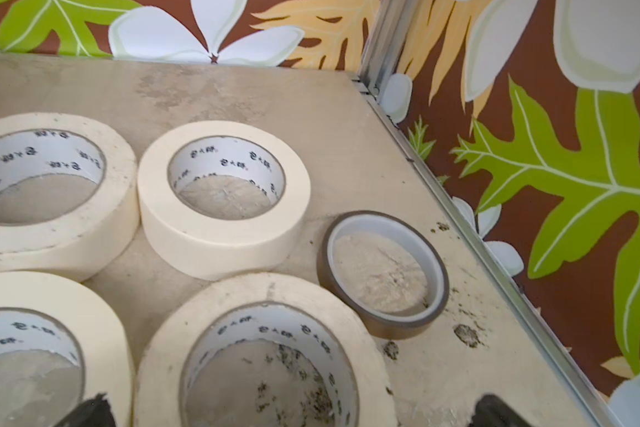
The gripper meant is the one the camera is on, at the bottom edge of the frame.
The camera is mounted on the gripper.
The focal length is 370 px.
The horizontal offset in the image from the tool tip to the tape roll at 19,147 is 17.9 centimetres left.
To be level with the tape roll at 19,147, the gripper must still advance 17.2 centimetres.
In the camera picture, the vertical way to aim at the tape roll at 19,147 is up.
